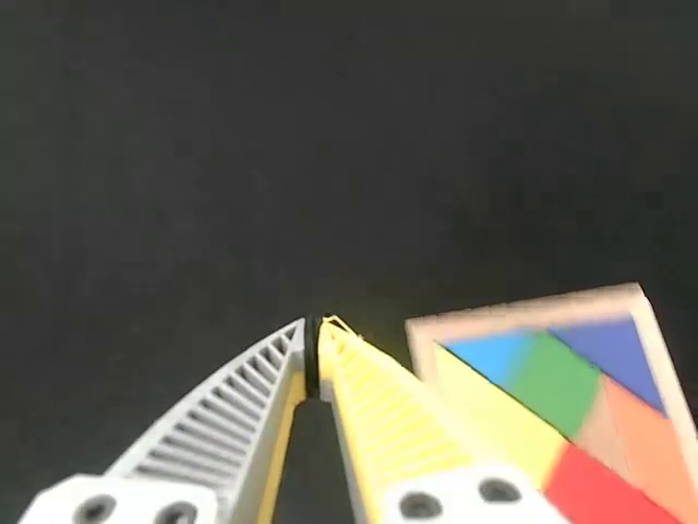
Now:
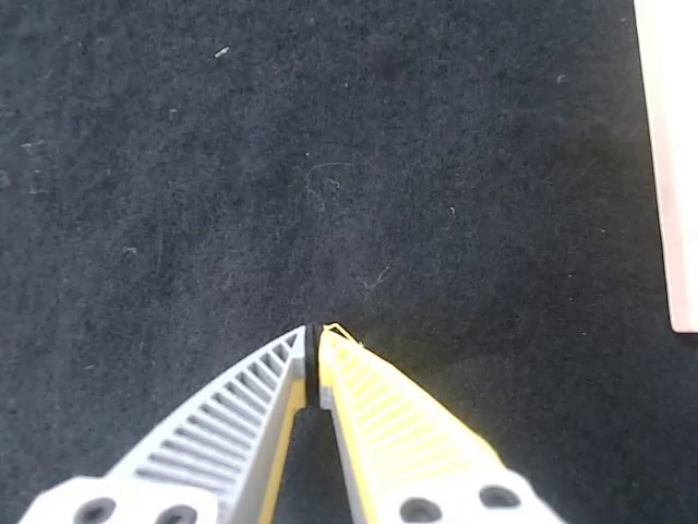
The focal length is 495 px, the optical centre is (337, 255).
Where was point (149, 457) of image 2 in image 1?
on the gripper
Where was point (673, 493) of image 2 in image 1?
out of view
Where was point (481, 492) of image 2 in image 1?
on the gripper
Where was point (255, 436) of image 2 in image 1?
on the gripper
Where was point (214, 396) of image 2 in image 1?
on the gripper
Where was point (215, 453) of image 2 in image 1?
on the gripper
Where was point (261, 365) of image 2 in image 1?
on the gripper
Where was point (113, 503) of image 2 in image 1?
on the gripper
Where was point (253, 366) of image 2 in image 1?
on the gripper
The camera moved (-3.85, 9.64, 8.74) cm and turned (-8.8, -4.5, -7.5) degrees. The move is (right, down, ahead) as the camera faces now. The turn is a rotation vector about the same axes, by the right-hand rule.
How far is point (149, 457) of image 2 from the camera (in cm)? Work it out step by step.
In image 1: it moves with the camera, so can't triangulate
Estimated depth ≈ 7.9 cm
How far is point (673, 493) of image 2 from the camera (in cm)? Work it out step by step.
In image 1: out of view, so can't triangulate
Estimated depth ≈ 13.4 cm
